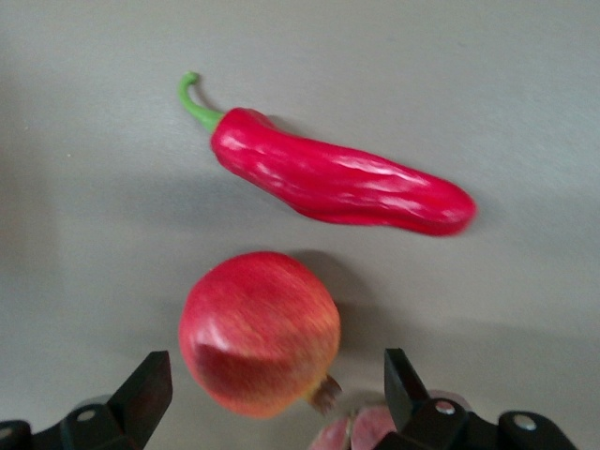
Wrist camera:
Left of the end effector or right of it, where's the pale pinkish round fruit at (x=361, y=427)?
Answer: Right.
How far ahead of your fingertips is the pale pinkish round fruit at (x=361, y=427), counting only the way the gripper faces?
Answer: Approx. 0.7 in.
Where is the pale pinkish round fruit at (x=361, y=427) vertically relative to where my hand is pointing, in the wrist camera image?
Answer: Down by 1.8 in.
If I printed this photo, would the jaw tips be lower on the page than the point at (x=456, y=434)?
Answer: No.
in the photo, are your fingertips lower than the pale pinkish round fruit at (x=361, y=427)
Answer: No.
